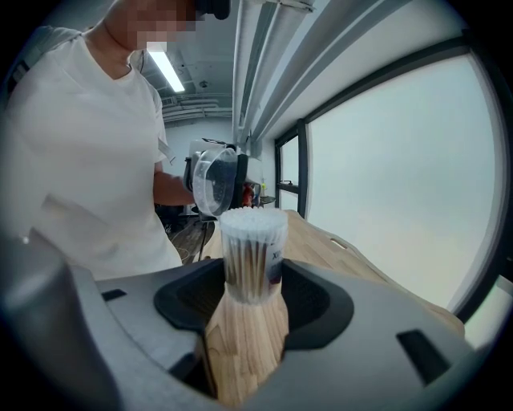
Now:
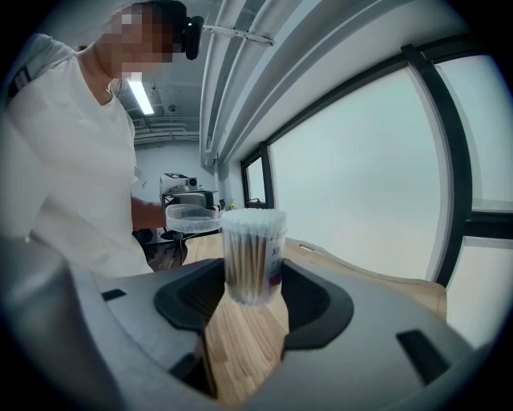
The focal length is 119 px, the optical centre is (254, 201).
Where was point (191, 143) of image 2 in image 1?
[224, 119]
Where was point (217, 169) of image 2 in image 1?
[250, 147]
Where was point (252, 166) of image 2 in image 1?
[286, 145]
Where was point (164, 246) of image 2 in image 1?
[194, 218]
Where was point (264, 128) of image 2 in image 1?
[302, 105]
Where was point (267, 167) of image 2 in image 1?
[304, 147]
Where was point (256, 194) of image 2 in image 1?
[288, 176]
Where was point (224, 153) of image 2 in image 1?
[258, 130]
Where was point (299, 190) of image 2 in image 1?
[337, 177]
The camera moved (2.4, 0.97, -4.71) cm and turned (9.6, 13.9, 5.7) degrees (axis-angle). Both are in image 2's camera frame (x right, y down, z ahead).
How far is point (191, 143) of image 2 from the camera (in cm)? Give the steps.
Match in image 1: (224, 119)
Lens distortion: too large to triangulate
Depth ≈ 269.7 cm
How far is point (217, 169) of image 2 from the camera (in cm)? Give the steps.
Match in image 1: (250, 147)
Lens distortion: small
With the camera's turn undone = (250, 147) rotated by (-9.6, -13.9, -5.7) degrees = (217, 170)
Shift in y = 170 - 169 = 1 px, too small to triangulate
Depth ≈ 276.9 cm
